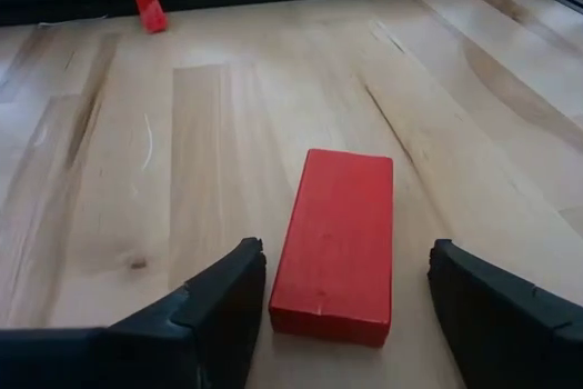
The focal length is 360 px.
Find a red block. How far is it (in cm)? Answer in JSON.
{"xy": [330, 299], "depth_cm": 8.8}
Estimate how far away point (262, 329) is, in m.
0.098
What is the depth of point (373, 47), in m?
0.214
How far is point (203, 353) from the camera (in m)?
0.062
